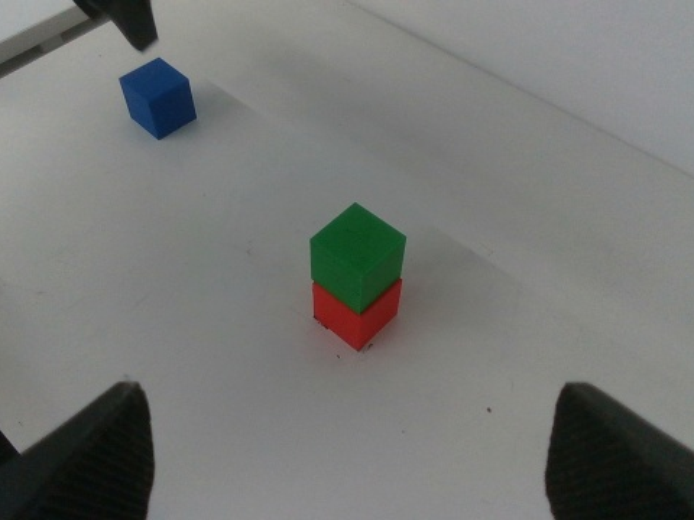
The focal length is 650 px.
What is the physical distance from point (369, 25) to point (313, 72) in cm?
10.9

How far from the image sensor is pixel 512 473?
475mm

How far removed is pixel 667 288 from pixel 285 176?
0.354 metres

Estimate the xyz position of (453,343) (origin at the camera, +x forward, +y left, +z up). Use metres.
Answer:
(0.534, -0.086, -0.067)

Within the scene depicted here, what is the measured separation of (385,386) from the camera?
1.675 feet

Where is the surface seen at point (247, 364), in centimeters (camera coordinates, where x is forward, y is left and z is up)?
(51.8, 7.9, -8.3)

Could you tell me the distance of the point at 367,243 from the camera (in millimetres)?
462

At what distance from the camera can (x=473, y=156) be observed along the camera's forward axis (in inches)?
25.86

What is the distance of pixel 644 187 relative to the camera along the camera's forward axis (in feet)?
2.107

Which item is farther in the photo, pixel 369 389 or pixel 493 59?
pixel 493 59

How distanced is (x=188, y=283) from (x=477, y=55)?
0.412m

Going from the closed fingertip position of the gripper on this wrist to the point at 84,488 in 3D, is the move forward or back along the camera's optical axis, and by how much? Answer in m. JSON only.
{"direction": "back", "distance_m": 0.032}

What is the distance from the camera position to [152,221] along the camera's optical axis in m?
0.598

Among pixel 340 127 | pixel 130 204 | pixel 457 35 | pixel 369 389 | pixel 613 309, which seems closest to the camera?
pixel 369 389

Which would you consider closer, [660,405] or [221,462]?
[221,462]

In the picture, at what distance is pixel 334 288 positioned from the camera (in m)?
0.486

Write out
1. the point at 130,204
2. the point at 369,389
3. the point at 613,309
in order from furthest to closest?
1. the point at 130,204
2. the point at 613,309
3. the point at 369,389

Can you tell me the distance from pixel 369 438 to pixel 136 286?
237 mm

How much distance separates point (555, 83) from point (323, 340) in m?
0.375

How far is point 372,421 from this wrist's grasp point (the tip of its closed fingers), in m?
0.386

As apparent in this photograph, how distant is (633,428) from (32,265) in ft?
1.867

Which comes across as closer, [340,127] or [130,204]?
[130,204]

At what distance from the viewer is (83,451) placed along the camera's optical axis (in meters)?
0.087

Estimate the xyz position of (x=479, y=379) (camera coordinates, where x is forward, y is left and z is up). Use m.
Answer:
(0.517, -0.103, -0.093)

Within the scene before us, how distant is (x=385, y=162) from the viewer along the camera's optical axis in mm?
649

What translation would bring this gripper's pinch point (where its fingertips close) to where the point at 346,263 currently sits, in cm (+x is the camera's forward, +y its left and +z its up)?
(33.5, 0.1, 2.9)

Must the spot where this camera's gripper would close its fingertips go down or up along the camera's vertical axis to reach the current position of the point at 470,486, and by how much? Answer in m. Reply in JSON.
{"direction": "down", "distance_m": 0.128}
